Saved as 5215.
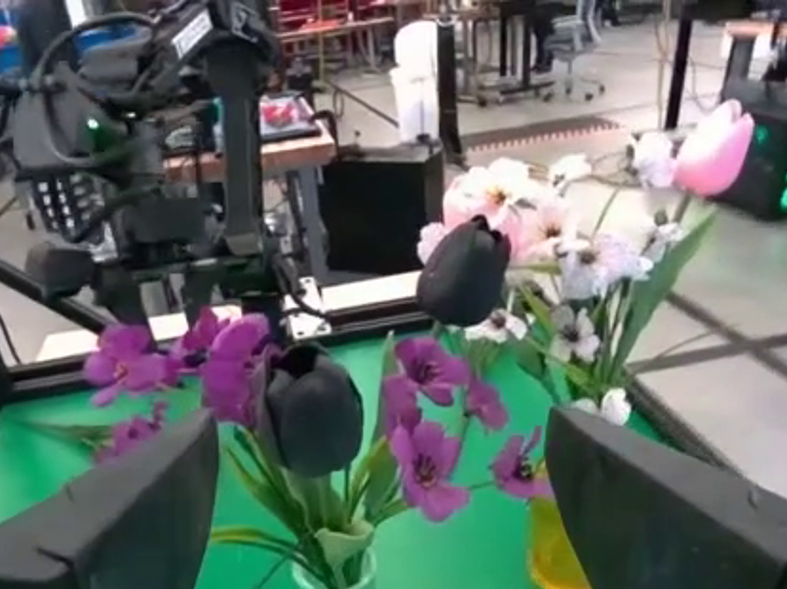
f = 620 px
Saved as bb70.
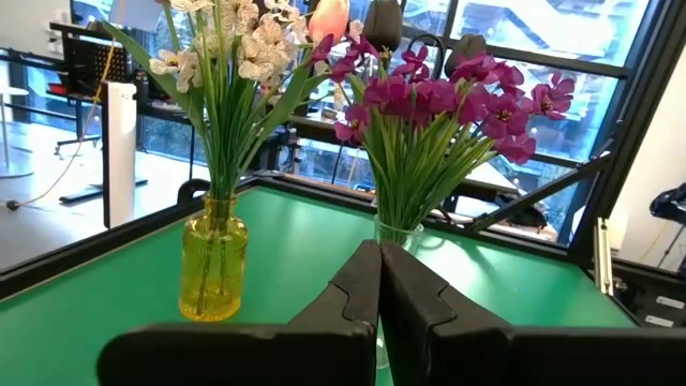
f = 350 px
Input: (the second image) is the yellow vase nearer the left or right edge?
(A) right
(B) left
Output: (B)
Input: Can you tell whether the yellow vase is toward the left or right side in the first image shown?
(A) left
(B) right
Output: (B)
